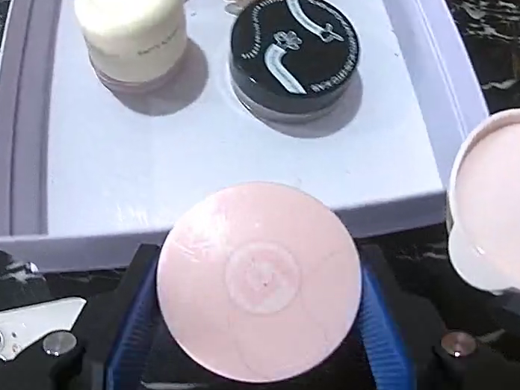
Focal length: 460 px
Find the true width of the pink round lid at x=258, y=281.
It measures about 4.9 cm.
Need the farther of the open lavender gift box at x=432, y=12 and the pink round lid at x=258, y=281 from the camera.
The open lavender gift box, I'd say.
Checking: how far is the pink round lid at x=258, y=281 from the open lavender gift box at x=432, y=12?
approx 18.6 cm
